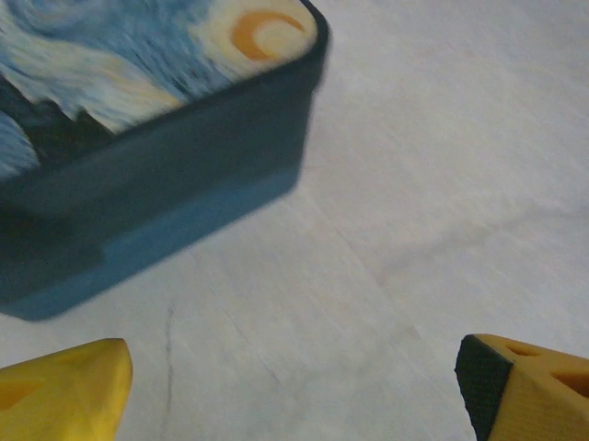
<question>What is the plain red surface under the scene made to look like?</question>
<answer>It's not red; it's pale, like veined marble.</answer>
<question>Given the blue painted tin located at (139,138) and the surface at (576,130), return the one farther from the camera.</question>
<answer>the surface at (576,130)</answer>
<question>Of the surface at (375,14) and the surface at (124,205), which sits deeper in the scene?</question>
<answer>the surface at (375,14)</answer>
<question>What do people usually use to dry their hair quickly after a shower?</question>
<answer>A hair dryer</answer>
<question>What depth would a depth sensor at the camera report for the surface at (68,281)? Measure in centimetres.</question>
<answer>around 11.6 centimeters</answer>
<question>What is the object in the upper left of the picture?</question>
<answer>It is a dark blue container with rounded corners and a swirling painted picture on its lid.</answer>
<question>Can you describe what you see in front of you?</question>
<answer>A dark blue container with a painted lid sits on a pale surface with faint grey veins. Yellow gripper fingers show at the bottom corners of the view, and most of the surface is clear.</answer>
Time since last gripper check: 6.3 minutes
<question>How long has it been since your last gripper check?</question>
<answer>6.3 minutes</answer>
